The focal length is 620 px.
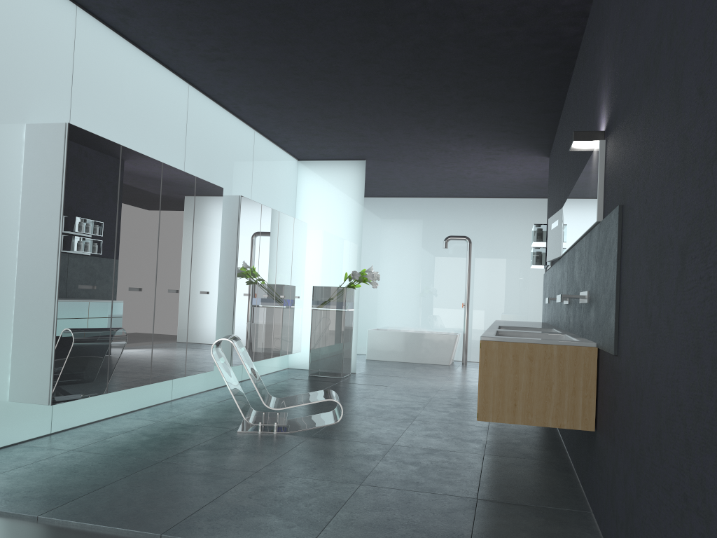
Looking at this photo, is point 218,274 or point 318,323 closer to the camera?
point 218,274

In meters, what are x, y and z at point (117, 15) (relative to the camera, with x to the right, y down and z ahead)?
(-2.21, -2.44, 5.68)

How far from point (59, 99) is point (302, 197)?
612 cm

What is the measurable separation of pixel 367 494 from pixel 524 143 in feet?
22.5

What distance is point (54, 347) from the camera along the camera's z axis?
15.8ft

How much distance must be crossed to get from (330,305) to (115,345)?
4960mm

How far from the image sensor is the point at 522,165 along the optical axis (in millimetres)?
10923

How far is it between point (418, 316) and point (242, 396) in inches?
342

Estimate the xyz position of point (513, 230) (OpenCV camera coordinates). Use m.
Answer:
(3.52, -1.17, 14.10)

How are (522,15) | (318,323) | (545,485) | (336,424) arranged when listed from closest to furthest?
1. (545,485)
2. (522,15)
3. (336,424)
4. (318,323)

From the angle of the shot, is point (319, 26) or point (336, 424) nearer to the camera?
point (319, 26)

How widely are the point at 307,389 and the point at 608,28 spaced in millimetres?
6160

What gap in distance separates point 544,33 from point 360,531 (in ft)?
15.0

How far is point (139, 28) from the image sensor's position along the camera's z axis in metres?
5.94

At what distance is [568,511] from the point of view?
3984 millimetres

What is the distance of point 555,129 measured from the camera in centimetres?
863

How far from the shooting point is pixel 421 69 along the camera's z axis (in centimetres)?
666

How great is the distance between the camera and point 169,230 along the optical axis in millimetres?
6389

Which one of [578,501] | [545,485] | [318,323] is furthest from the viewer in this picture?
[318,323]

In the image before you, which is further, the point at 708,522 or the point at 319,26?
the point at 319,26

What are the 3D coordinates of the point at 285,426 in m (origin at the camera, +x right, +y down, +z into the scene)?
(-0.69, 1.35, 5.82)

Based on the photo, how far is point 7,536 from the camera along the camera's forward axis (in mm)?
3213

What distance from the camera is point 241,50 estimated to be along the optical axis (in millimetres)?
6375
